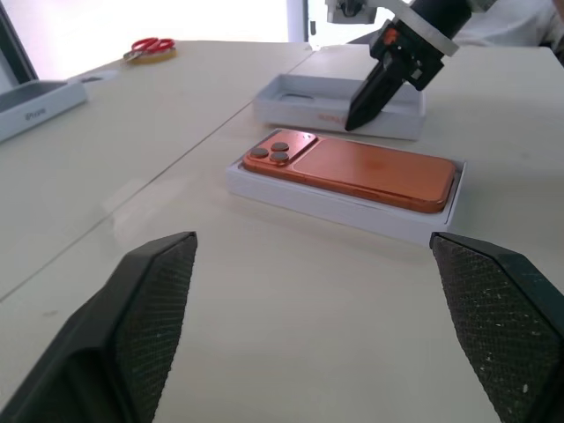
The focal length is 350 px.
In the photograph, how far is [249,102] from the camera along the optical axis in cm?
47.0

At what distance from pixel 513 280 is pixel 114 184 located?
330 mm

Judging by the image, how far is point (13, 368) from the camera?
18.0cm

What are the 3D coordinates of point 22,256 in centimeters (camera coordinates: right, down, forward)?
(-19.4, 3.1, 25.3)

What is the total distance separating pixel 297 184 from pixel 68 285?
0.172m

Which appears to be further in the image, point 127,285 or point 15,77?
point 15,77

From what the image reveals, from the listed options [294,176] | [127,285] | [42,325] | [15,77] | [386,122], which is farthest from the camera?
[15,77]

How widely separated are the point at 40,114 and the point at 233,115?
26.9 cm

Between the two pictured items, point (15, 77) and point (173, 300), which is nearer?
point (173, 300)

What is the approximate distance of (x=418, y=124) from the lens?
1.092ft

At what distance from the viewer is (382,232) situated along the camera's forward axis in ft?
0.786

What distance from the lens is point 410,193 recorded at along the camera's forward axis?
0.232 m

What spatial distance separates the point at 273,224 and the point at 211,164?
0.386 feet

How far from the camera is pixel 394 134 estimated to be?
1.135 feet

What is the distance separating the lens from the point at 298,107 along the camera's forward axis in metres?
0.381

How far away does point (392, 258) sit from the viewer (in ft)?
0.724

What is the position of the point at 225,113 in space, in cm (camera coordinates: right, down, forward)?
(-7.5, -13.0, 44.7)
